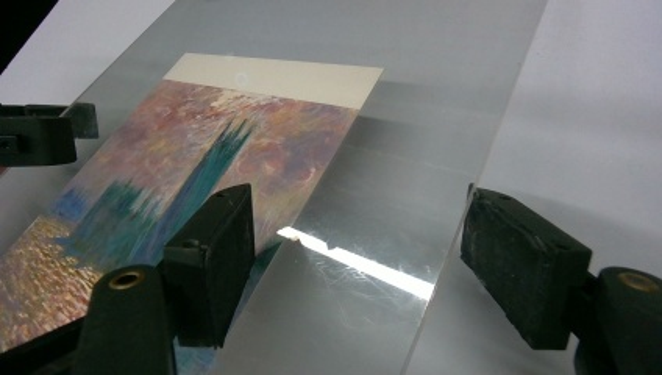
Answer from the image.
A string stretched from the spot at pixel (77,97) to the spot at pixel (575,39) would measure 35 centimetres.
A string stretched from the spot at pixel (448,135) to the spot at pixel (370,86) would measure 4 centimetres.
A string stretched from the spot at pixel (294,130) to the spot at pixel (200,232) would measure 7 centimetres.
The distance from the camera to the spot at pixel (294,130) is 13 centimetres.
